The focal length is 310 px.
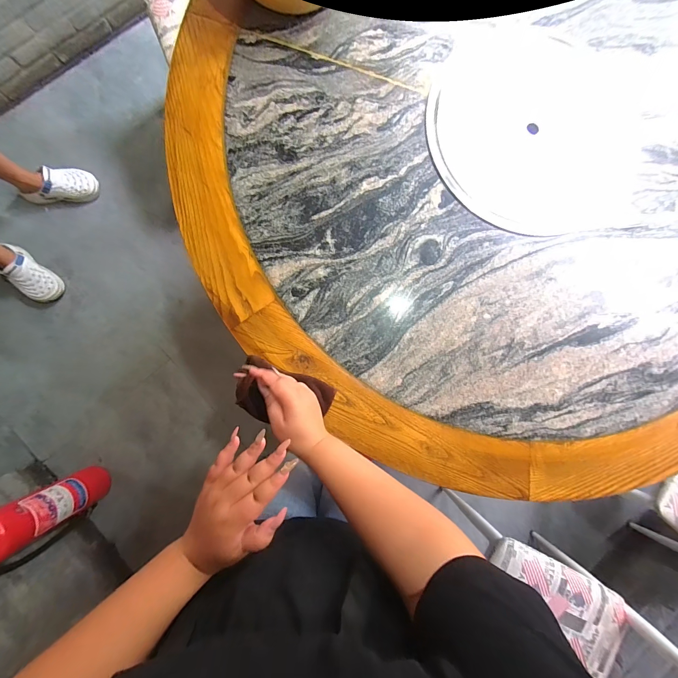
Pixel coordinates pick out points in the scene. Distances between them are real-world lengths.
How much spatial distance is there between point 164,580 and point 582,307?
2.340ft

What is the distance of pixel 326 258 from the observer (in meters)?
0.526

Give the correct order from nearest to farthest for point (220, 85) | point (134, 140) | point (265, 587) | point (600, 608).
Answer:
point (265, 587), point (220, 85), point (600, 608), point (134, 140)

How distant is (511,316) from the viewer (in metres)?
0.538

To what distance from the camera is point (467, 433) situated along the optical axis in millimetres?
521

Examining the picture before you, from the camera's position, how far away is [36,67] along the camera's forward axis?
1279 mm

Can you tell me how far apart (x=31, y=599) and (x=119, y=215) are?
128.7 centimetres

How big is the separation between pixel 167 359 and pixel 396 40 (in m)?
1.197

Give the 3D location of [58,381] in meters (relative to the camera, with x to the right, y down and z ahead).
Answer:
(-1.063, 0.161, 1.190)

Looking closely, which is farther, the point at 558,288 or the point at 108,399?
the point at 108,399

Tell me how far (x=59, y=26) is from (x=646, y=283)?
2.105 m

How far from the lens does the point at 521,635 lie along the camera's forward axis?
0.238 meters

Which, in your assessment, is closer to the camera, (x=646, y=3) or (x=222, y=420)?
(x=646, y=3)

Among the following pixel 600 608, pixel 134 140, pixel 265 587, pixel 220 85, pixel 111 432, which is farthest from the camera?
pixel 134 140

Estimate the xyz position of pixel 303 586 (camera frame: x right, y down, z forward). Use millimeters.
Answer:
(-37, 256, 325)

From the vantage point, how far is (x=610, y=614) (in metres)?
0.862

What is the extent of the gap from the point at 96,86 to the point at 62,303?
93.9 centimetres

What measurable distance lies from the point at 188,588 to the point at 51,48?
198.3 cm

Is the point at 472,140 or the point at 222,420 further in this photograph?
the point at 222,420

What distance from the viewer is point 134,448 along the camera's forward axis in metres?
1.196

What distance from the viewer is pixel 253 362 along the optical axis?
0.480 meters

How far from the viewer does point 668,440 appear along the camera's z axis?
0.540m

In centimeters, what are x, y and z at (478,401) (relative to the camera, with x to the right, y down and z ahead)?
(23.2, 10.5, 52.4)
